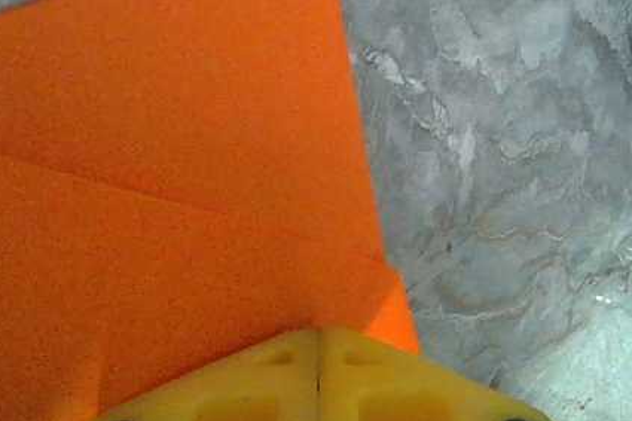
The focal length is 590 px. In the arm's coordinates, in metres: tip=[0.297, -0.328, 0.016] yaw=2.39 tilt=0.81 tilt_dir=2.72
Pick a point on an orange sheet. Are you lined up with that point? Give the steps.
Orange sheet: pixel (101, 186)
Going straight down, the gripper lands at: (307, 357)
Error right in the picture ≈ -0.033 m
Error up in the picture ≈ 0.036 m
Picture right, in the arm's axes = (cos(yaw), sin(yaw)) = (cos(2.39), sin(2.39)) = (-0.731, 0.683)
Picture up, in the arm's axes = (-sin(yaw), cos(yaw)) = (-0.683, -0.731)
Move = error right × picture right + error up × picture up = -0.033 × (-0.731, 0.683) + 0.036 × (-0.683, -0.731) = (0.000, -0.049) m
Goal = tip + move = (0.297, -0.328) + (0.000, -0.049) = (0.297, -0.377) m
Length of the move = √(0.000² + (-0.049)²) = 0.049 m
Lined up (within 0.02 m)? 0.049 ≥ 0.02, so no
